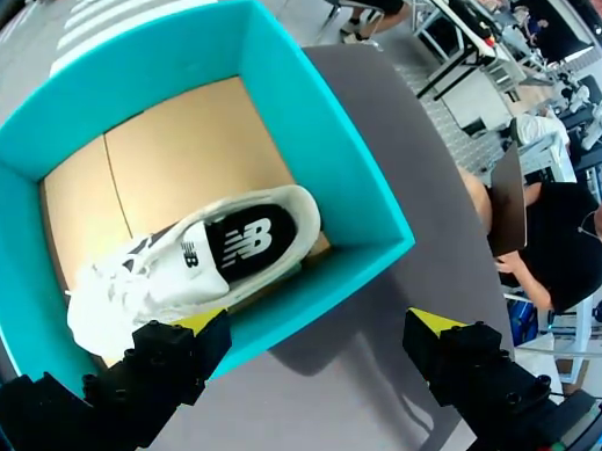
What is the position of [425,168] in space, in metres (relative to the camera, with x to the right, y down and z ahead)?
(0.210, -0.098, 0.371)

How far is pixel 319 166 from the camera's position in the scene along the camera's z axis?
0.758 feet

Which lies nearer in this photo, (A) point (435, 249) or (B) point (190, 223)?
(B) point (190, 223)

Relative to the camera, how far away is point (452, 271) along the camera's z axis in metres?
0.351

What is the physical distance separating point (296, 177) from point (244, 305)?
160mm

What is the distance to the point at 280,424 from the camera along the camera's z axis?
0.790ft

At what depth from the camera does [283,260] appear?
0.180m

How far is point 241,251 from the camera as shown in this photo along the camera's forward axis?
0.218 m

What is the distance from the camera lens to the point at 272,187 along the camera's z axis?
287 mm

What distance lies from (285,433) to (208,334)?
0.278 meters

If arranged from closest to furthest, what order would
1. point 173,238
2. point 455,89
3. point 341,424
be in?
point 173,238 < point 341,424 < point 455,89

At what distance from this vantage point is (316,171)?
24.3 cm

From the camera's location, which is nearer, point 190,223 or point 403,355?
point 190,223

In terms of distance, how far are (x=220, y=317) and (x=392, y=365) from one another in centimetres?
30.2

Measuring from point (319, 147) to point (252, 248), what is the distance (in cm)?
11.1

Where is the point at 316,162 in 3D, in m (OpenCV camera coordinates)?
(0.014, -0.062, 0.235)

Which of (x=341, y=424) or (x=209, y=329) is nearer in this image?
(x=209, y=329)

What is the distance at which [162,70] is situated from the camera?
0.691 feet

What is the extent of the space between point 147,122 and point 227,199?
199mm

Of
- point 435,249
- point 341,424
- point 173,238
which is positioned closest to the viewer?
point 173,238

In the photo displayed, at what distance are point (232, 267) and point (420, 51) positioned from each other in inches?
100.69

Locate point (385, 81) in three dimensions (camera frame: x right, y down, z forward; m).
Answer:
(0.157, -0.276, 0.388)

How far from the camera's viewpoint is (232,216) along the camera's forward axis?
21.7 centimetres
